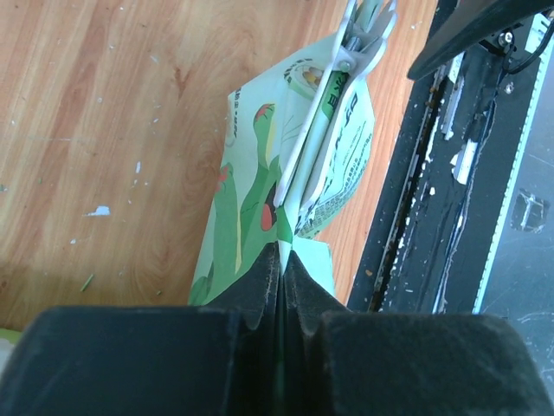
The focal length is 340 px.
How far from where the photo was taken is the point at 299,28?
0.951ft

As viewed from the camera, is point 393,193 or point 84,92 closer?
point 84,92

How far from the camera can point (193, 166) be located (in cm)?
26.7

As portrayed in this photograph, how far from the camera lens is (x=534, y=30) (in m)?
0.382

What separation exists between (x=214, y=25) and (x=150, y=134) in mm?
101

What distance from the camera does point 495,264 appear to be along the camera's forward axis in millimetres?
378

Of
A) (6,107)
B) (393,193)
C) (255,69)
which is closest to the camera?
(6,107)

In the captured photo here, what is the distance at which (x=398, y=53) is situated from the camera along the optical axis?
324mm

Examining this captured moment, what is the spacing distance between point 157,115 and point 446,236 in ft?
0.991

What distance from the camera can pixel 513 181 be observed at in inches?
15.00

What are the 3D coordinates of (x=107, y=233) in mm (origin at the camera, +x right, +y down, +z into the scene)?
(-130, 17, 249)

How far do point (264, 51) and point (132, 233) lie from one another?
0.594 feet

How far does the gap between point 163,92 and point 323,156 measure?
0.613 feet

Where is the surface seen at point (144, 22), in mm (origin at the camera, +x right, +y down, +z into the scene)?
(-103, -141, 249)

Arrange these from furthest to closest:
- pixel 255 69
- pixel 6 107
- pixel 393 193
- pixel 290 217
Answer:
pixel 393 193
pixel 255 69
pixel 6 107
pixel 290 217

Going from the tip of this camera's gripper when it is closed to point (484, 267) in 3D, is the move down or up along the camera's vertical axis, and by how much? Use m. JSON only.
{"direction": "down", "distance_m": 0.044}

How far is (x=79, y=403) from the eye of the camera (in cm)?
2.9

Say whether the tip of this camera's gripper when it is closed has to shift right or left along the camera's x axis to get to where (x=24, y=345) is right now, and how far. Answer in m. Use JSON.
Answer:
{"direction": "left", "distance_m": 0.024}

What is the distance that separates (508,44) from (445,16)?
7.4 cm

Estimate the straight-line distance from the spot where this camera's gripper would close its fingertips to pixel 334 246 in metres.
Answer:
0.170

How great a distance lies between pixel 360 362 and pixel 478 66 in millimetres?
422

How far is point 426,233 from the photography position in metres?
0.347

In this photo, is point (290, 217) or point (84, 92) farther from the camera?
point (84, 92)

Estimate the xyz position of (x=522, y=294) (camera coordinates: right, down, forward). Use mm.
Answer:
(284, 98, 395)

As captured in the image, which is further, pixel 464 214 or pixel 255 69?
pixel 464 214

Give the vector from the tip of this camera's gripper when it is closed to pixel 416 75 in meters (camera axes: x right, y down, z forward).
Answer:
(0.064, -0.082, 0.009)

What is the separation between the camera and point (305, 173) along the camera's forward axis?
11.9 cm
